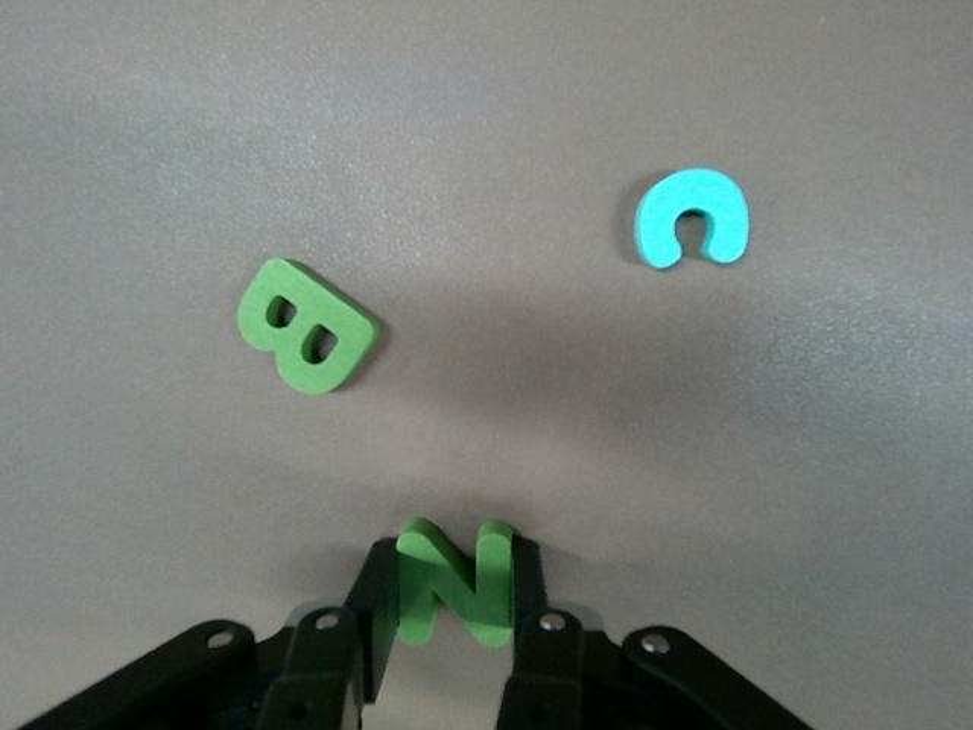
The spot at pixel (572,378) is 0mm above the table.
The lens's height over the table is 146mm.
